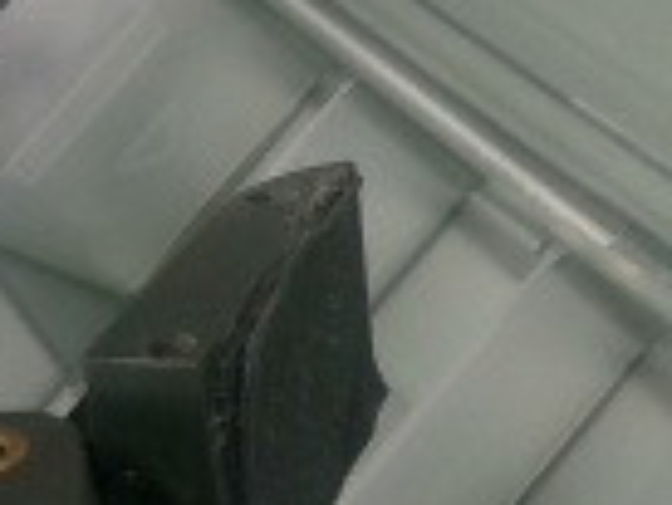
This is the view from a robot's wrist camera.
Operator: Give me the depth of the spot at [522, 272]. Use m. Answer in JSON.
Robot: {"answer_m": 0.190}
Operator: Tell me the distance from the viewpoint to the spot at [517, 458]. Use m. Answer in JSON.
Robot: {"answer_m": 0.165}
Operator: Which one is deeper in the image, the spot at [105, 384] or the spot at [458, 262]? Answer in JSON.
Robot: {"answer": "spot at [458, 262]"}
Operator: How far from the camera would you say the spot at [380, 223] is? Use m. Answer in JSON.
Robot: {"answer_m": 0.198}
Operator: Tell me how far into the scene the spot at [340, 345] sits, measured from the camera. Use m. Answer in JSON.
Robot: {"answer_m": 0.098}
Operator: Next, the distance between the spot at [517, 458] and the spot at [458, 262]. Use m. Answer in JSON.
Robot: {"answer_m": 0.044}
Operator: What's the z-distance of the spot at [169, 438] from the camera? Use m. Answer in JSON.
Robot: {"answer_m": 0.077}
